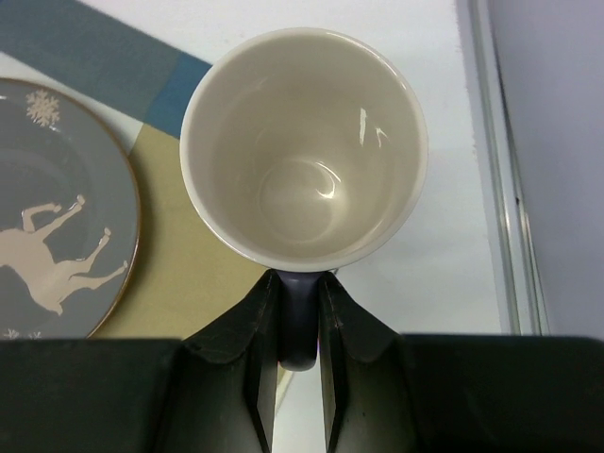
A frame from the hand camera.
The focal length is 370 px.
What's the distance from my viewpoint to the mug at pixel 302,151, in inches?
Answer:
The camera is 6.6 inches from the mug at pixel 302,151.
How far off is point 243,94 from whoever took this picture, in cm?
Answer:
Maybe 13.1 centimeters.
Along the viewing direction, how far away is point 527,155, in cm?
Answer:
Somewhere near 32.7 centimeters.
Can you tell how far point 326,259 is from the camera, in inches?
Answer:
It's about 4.5 inches away.
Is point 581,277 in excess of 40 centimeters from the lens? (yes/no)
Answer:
No.
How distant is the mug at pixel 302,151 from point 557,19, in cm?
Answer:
I'd say 26.4 centimeters.
